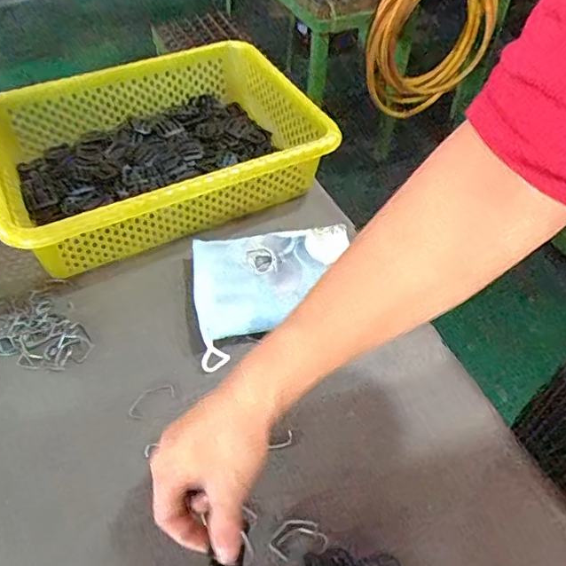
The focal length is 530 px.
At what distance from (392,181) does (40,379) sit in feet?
4.602

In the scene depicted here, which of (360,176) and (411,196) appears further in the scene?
(360,176)

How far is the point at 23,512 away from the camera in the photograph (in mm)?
396

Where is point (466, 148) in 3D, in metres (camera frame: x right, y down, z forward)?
(0.105, -0.077, 0.302)

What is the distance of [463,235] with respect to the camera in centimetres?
30.0

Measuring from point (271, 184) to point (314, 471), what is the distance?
0.974ft

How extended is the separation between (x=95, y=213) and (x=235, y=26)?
1750 millimetres

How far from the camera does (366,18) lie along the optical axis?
125.4 cm

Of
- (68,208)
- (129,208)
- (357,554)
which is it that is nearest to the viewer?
(357,554)

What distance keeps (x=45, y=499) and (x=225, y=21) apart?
1874 mm

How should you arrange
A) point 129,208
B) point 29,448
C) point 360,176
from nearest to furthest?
point 29,448, point 129,208, point 360,176

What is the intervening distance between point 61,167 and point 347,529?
476 mm

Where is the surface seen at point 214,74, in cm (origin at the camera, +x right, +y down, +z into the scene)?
(-9.2, -27.8, 68.6)

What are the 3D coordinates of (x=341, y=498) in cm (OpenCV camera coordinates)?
(4.4, 16.2, 40.9)

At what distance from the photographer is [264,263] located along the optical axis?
1.676ft

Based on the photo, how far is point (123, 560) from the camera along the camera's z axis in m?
0.376

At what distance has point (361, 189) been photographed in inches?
65.01

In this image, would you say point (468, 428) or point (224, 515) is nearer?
point (224, 515)

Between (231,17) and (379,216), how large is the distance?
1846mm

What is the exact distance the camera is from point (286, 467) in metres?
0.419

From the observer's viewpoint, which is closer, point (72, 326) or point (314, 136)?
point (72, 326)

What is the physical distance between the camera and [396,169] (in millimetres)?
1661

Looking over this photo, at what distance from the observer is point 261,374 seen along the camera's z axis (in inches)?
12.35
